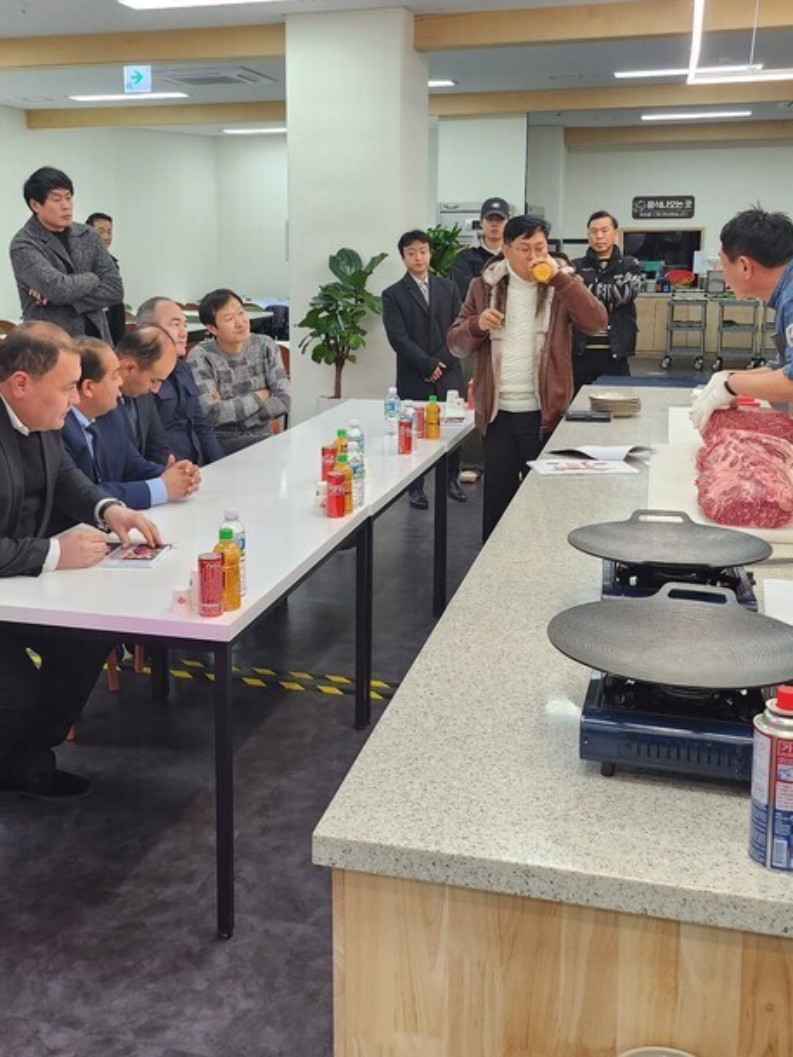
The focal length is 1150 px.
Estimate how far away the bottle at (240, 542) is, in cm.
278.4
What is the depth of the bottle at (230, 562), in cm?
261.8
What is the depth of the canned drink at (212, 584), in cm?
264.7
